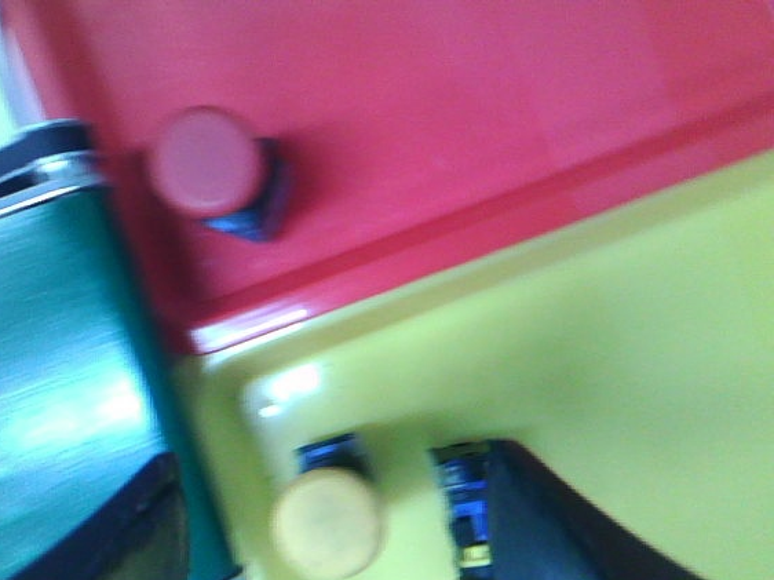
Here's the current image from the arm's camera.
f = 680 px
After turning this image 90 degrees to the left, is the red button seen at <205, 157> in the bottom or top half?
bottom
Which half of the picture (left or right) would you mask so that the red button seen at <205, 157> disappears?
left
